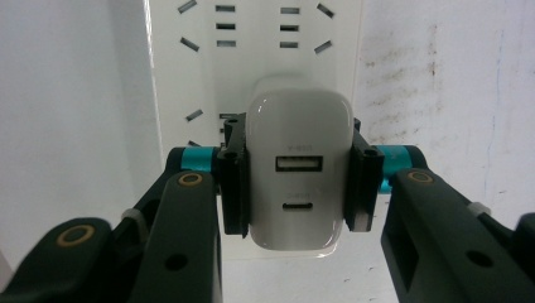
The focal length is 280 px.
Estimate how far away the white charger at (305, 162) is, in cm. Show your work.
Real size ≈ 2.5 cm
Opposite edges: (250, 162), (347, 162)
Apparent size = 347 - 250 = 97 px
Depth = focal length * real size / apparent size = 280 * 2.5 / 97 = 7.2 cm
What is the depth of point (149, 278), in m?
0.044
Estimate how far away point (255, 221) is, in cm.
7.4
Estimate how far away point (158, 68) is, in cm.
11.0
